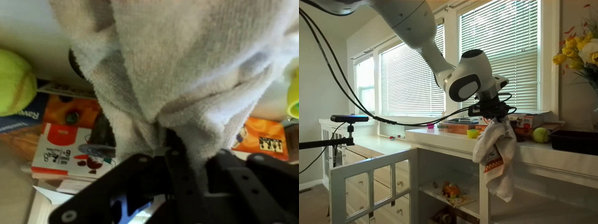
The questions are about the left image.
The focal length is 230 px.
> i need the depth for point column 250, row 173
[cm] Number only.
10.2
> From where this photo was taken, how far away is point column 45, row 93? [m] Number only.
0.251
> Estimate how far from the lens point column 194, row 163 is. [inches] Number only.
5.0
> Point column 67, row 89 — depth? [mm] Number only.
251
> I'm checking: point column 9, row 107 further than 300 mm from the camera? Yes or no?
no
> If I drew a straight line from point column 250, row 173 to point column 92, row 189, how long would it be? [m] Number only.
0.069
